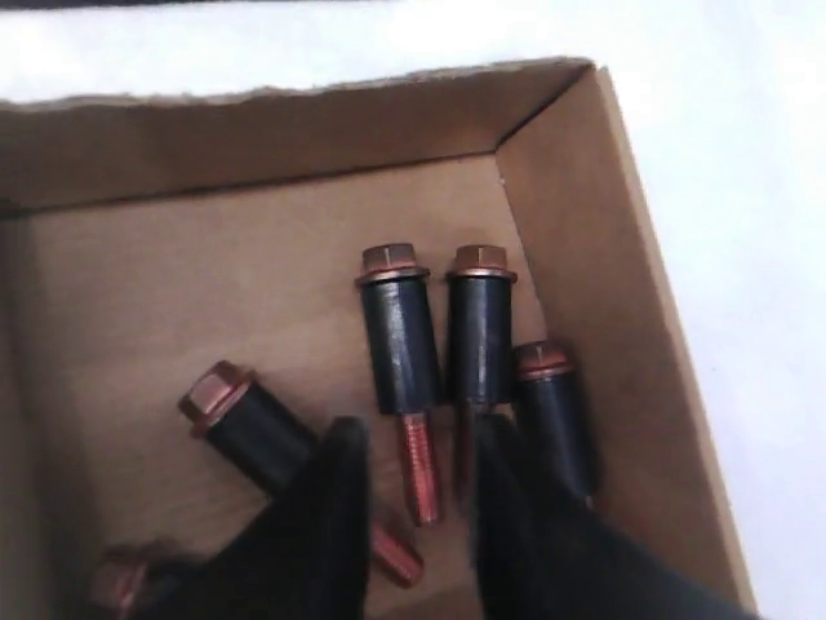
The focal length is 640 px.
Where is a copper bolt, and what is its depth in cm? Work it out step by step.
Pixel: (543, 358)
Edges: (516, 363), (567, 355)
Apparent size = sqrt((567 - 516)^2 + (363 - 355)^2) = 52 px
Physical size: about 1.5 cm
Depth = focal length * physical size / apparent size = 640 * 1.5 / 52 = 18.5 cm
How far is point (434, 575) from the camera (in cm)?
17.6
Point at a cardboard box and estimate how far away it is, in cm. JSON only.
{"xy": [185, 233], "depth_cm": 16.8}
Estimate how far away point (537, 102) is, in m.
0.16
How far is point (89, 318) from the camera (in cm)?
15.8
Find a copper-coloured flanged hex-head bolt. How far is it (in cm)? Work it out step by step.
Pixel: (391, 280)
Edges: (388, 245), (422, 525)
Apparent size = sqrt((422 - 388)^2 + (525 - 245)^2) = 282 px
Physical size: about 7.5 cm
Depth = focal length * physical size / apparent size = 640 * 7.5 / 282 = 17.0 cm
